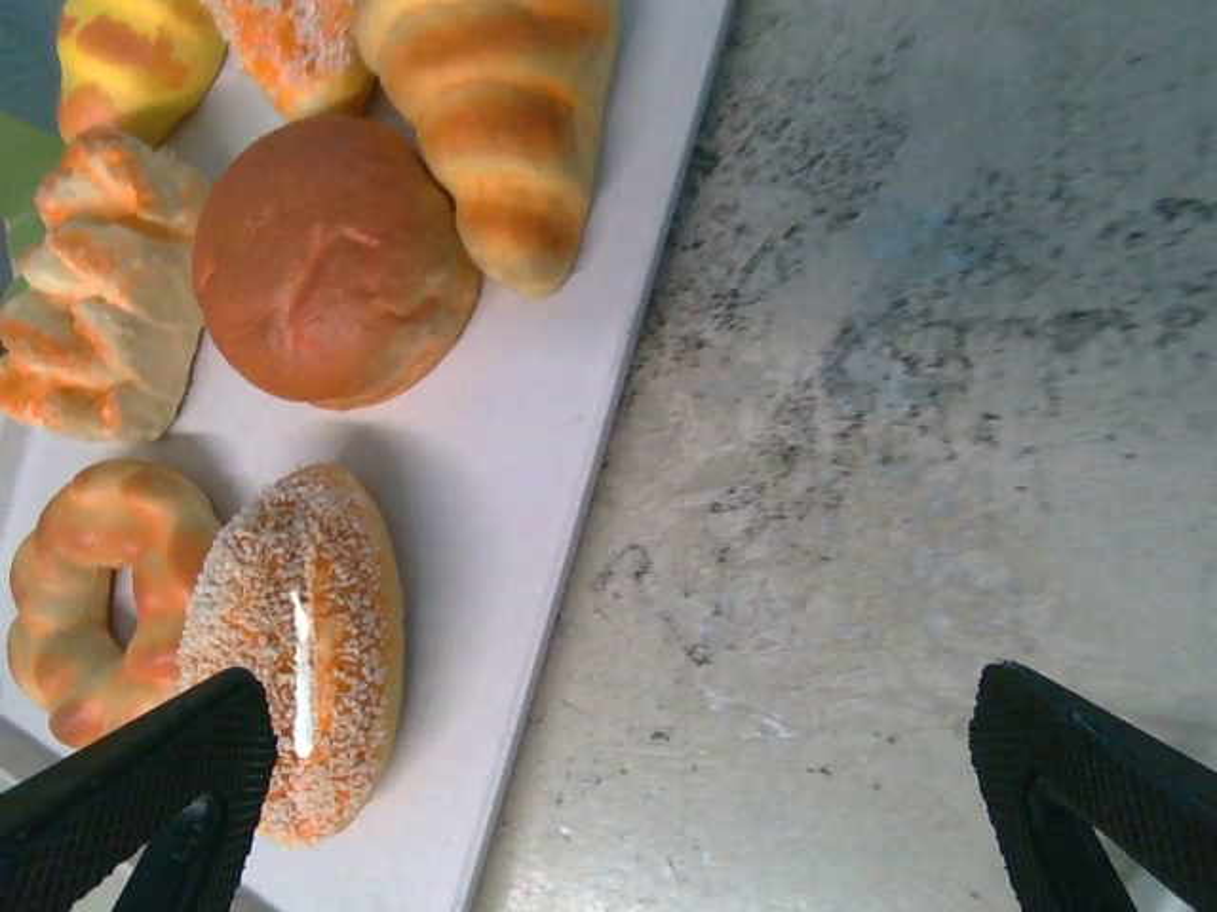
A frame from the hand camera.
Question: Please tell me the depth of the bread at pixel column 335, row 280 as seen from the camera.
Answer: Approximately 209 millimetres.

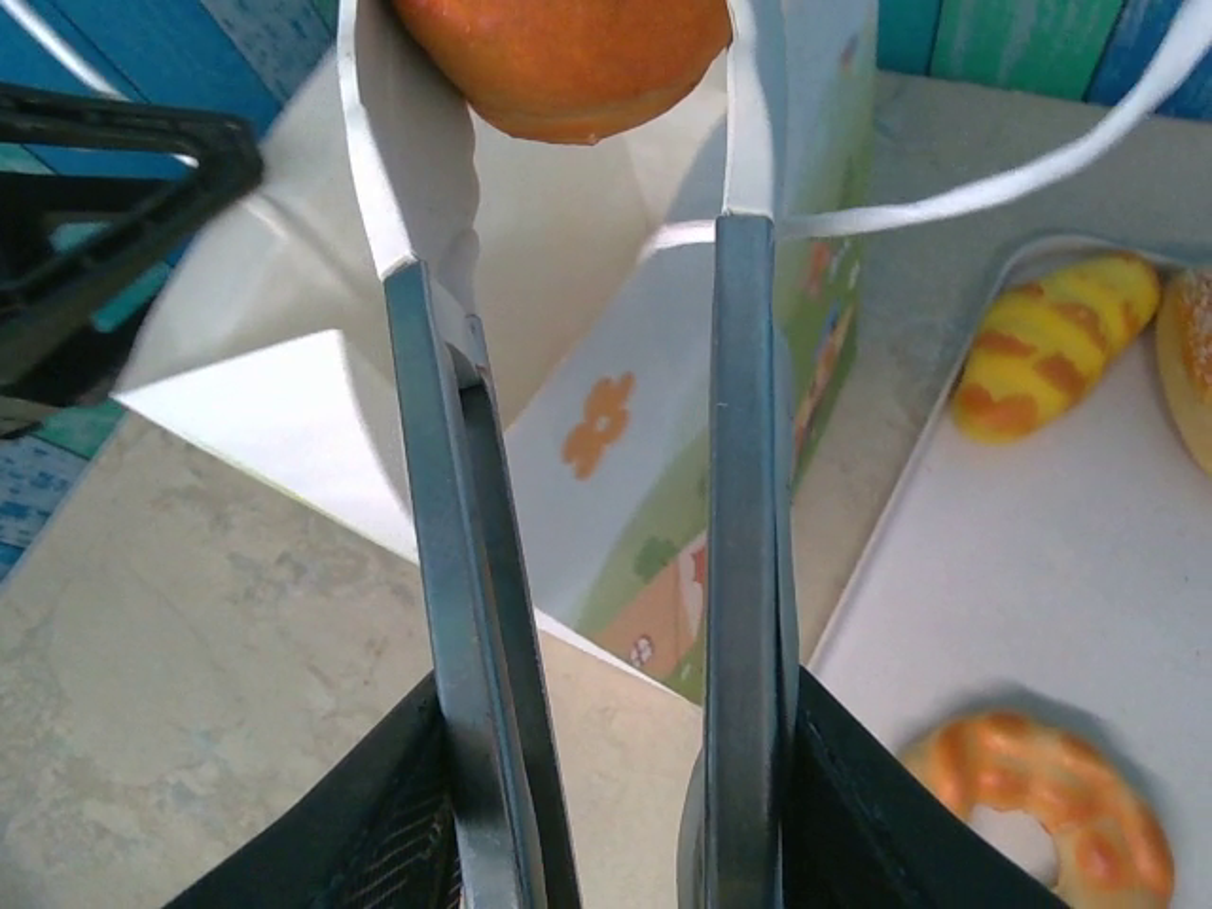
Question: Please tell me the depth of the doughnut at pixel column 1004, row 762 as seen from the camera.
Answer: Approximately 298 millimetres.

